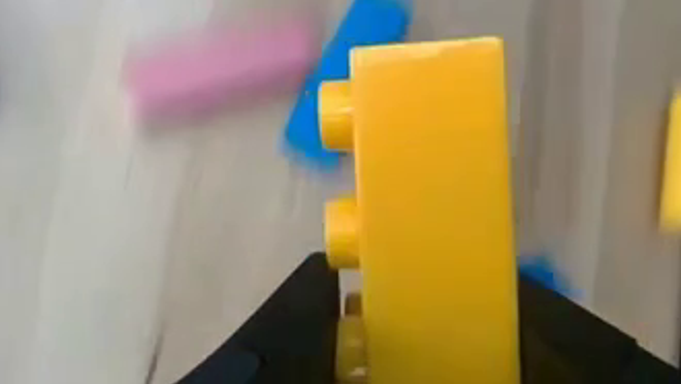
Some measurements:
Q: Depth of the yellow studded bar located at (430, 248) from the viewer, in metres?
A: 0.080 m
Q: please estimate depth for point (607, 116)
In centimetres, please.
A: 30.9 cm
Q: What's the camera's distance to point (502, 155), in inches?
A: 3.2 in
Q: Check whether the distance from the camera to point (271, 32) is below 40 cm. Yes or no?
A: yes
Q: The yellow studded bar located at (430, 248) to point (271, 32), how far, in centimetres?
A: 20.1 cm
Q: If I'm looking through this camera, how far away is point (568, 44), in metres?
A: 0.308 m
